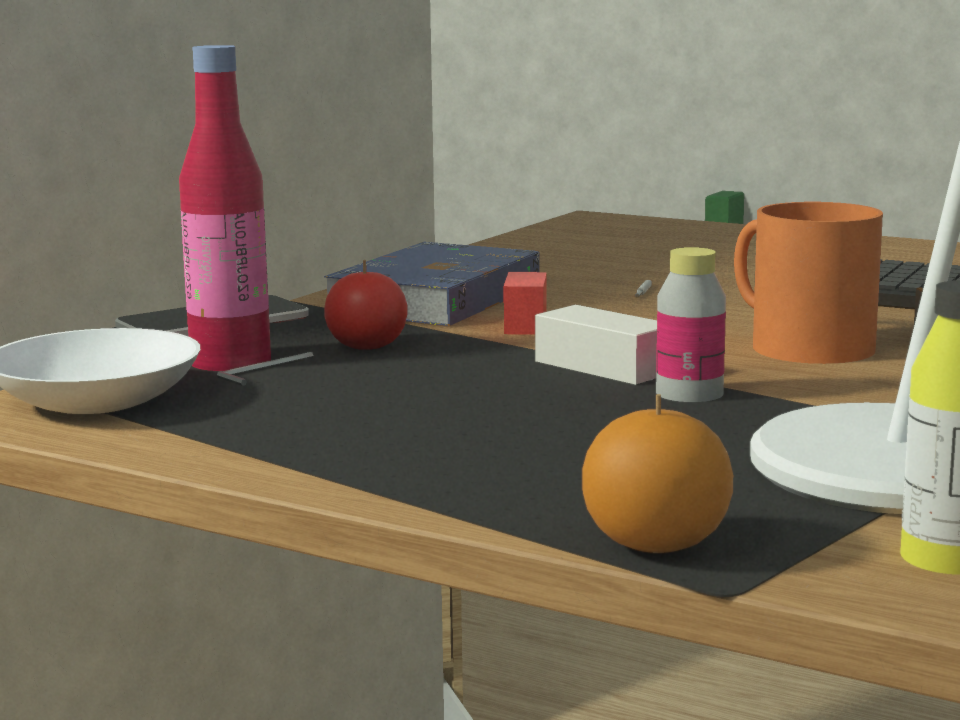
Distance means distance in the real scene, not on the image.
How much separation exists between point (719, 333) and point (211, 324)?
366 millimetres

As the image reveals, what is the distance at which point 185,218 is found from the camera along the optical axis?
3.756ft

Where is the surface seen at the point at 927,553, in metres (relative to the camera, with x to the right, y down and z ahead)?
(0.220, 0.095, 0.782)

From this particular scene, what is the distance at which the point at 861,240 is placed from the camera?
1.15 metres

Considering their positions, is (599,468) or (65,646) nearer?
(599,468)

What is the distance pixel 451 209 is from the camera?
12.201 ft

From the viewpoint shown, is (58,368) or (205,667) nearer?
(58,368)

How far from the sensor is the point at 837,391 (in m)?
1.09

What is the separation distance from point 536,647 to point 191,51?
1.56 meters

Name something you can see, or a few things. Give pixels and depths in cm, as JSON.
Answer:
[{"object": "block", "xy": [524, 301], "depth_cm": 125.7}, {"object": "bowl", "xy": [95, 363], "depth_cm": 113.7}]

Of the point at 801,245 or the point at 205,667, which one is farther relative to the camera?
the point at 205,667

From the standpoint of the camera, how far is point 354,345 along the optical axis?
1.20 meters

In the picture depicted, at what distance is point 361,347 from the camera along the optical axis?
3.950 feet

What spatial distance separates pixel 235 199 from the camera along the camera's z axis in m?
1.13

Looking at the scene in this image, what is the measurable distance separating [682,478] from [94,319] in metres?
0.85

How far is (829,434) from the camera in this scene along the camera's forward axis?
3.072ft

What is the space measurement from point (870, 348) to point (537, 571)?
46.9 centimetres

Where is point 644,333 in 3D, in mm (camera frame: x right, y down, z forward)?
(115, -18, 1108)
